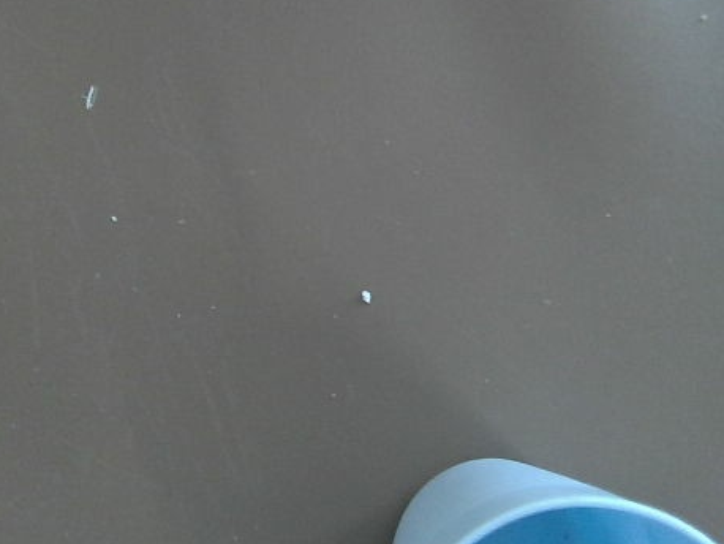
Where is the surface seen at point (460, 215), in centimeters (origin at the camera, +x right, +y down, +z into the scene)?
(3.0, -1.7, 22.0)

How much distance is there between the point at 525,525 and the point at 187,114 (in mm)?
156

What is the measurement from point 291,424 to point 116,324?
0.191 ft

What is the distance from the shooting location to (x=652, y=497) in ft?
0.72

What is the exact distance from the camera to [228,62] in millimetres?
219

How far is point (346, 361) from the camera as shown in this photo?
0.22 m

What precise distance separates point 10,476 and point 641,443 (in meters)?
0.18

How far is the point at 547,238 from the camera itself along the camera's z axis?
22.1 cm

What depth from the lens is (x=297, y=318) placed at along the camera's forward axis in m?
0.22

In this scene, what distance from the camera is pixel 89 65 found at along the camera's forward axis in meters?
0.22

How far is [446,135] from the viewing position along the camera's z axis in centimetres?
22.1

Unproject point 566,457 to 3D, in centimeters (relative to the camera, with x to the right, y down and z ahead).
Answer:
(6.0, 5.5, 21.9)

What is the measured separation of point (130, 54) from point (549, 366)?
0.510 ft

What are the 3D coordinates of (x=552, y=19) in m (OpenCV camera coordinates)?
(0.059, -0.079, 0.225)

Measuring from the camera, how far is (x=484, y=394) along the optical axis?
218 millimetres

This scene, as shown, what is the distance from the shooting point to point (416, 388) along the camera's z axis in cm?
21.7

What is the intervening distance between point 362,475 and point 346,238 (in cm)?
6.9
